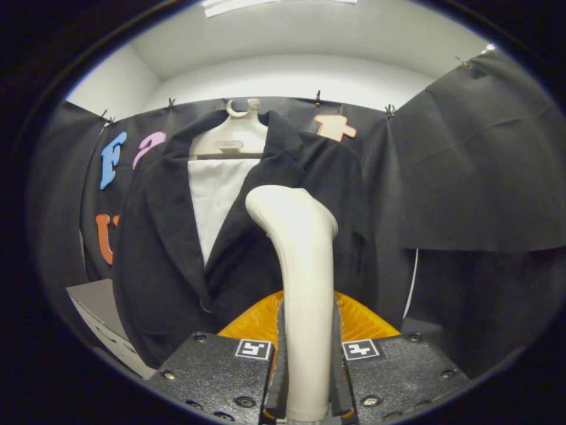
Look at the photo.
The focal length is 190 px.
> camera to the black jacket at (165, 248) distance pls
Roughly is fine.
Looks like 20 cm.
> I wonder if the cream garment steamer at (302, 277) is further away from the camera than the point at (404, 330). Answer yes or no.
no
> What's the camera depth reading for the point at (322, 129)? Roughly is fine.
That's 77 cm.
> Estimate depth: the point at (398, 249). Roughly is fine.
Close to 65 cm.
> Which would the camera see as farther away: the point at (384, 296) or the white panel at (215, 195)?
The point at (384, 296).
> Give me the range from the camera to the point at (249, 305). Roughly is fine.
About 20 cm from the camera.
